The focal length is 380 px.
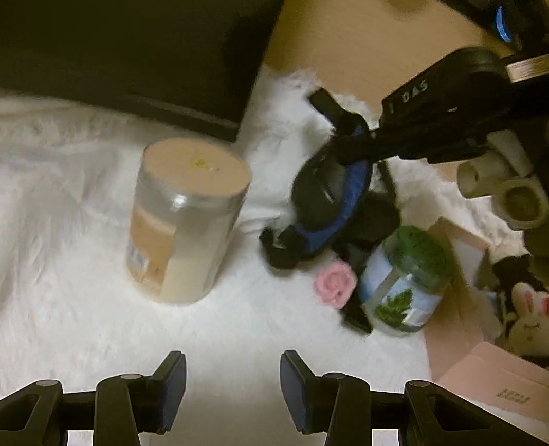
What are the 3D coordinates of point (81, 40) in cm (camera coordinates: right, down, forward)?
(-15.7, -16.3, 27.3)

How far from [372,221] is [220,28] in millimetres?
223

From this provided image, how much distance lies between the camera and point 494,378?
28.3 cm

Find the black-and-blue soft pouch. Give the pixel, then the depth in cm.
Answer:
(333, 199), 29.0 cm

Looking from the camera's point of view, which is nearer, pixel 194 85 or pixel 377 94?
pixel 194 85

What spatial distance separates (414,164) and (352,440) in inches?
17.02

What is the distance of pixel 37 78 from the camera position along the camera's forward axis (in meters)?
0.285

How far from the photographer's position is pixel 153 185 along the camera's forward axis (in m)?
0.219

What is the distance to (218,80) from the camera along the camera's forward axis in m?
0.298

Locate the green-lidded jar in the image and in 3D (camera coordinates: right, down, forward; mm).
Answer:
[407, 281], at (108, 44, 295)

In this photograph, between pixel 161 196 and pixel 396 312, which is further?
pixel 396 312

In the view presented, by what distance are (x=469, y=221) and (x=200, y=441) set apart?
18.35 inches

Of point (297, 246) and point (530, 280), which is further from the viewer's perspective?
point (530, 280)

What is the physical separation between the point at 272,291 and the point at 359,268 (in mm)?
80

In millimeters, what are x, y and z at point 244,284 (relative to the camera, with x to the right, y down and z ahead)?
(-25, 50, 313)

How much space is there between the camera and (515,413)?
1.000 feet

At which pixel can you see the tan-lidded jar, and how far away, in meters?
(184, 230), 0.233 meters

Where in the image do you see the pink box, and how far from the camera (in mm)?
[508, 389], 286 mm

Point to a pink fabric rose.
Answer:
(333,283)

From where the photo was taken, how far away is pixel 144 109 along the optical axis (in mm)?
303

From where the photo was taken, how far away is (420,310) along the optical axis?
30.1 cm

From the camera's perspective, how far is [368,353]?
30.1cm
